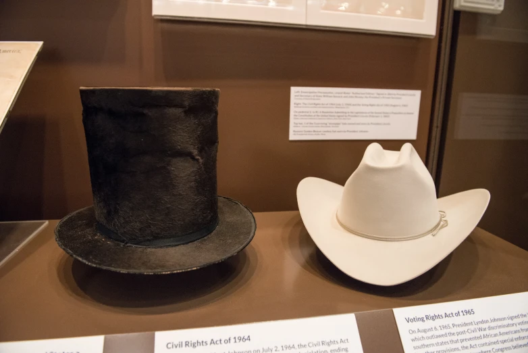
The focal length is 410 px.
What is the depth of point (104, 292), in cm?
58.7
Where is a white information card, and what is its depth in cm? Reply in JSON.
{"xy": [267, 338], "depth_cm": 50.6}
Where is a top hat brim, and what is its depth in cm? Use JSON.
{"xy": [156, 258], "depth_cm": 57.4}
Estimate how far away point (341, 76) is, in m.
0.898
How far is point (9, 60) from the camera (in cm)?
68.3
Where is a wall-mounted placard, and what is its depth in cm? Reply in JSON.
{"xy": [353, 113], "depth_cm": 91.8}
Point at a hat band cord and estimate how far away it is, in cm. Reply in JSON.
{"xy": [159, 241], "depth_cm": 60.3}
